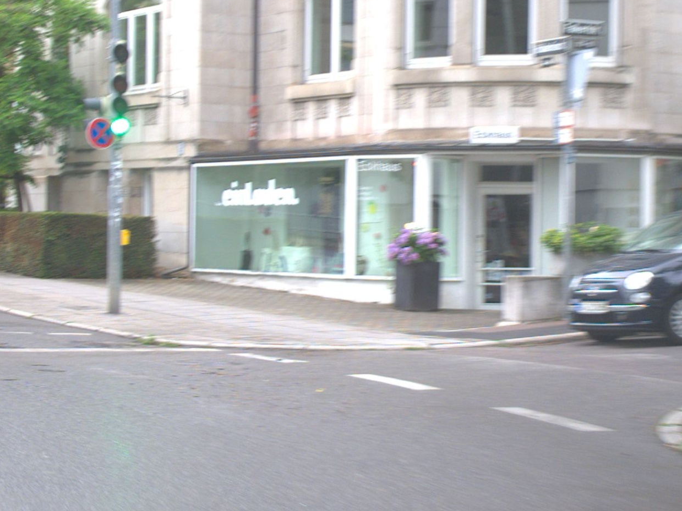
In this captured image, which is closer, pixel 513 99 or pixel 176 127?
pixel 513 99

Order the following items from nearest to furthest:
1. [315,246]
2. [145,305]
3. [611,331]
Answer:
[611,331]
[145,305]
[315,246]

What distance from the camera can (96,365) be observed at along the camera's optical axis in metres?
18.9

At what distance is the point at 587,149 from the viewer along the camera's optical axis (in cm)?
2768

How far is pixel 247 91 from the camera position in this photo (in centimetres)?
3292

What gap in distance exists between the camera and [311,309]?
2764 cm

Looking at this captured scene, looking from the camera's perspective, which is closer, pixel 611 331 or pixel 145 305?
pixel 611 331

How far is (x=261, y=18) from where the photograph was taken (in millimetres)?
32990

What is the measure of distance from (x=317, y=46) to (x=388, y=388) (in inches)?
636

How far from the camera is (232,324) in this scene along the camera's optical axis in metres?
24.6

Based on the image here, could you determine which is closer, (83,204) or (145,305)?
(145,305)

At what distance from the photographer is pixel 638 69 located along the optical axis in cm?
2802

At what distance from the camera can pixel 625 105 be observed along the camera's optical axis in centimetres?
2783

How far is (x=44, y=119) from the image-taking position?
35.7 m

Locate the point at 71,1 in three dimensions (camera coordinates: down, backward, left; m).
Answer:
(-4.60, -34.24, 4.90)

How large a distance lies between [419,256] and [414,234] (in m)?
1.92

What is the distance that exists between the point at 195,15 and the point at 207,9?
443 mm

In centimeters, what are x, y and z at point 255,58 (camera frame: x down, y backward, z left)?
(-343, -3294, 149)

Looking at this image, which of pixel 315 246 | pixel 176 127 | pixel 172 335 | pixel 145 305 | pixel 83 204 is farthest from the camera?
pixel 83 204

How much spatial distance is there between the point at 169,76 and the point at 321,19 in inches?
148

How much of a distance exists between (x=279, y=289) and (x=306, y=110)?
342 cm

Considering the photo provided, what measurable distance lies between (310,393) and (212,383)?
45.0 inches

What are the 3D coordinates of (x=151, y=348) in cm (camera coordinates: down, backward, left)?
(108, -2210, 222)
